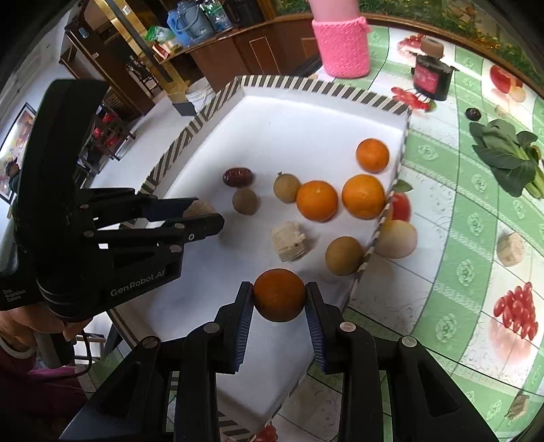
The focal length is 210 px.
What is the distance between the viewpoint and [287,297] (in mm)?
110

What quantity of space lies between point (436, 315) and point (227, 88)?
0.330 metres

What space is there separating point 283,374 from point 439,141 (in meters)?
0.274

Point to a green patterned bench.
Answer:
(476, 210)

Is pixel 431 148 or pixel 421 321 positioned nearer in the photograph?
pixel 421 321

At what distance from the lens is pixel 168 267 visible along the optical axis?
103mm

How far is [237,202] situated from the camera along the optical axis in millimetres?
176

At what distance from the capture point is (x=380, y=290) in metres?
0.139

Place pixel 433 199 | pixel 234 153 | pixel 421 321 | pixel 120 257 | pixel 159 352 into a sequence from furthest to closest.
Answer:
pixel 234 153
pixel 433 199
pixel 421 321
pixel 120 257
pixel 159 352

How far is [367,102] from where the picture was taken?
175 mm

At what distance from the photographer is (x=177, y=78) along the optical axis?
1.300 m

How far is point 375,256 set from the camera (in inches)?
5.87

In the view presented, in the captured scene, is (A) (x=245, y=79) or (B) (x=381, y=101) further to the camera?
(A) (x=245, y=79)

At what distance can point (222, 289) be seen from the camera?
0.168 meters

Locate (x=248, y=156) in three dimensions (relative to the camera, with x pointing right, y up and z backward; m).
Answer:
(-0.031, 0.082, -0.209)

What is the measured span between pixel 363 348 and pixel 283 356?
0.095 m

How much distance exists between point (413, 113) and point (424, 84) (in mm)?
66

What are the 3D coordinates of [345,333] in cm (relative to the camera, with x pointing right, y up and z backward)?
(2.6, -3.9, -7.2)
